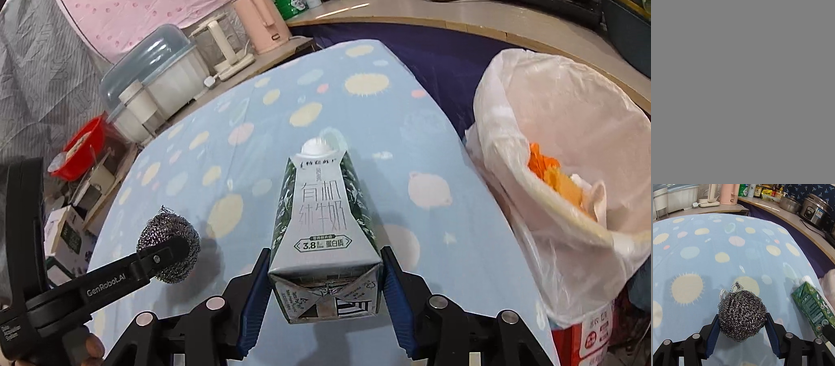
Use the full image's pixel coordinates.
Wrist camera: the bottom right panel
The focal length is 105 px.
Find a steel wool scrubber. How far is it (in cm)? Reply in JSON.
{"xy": [741, 314], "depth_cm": 9.6}
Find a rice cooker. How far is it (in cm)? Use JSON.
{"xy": [815, 214], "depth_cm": 47.1}
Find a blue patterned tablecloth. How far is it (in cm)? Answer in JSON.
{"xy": [690, 259], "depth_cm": 20.3}
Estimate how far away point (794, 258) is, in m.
0.286
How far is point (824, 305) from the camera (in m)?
0.133
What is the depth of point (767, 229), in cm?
34.1
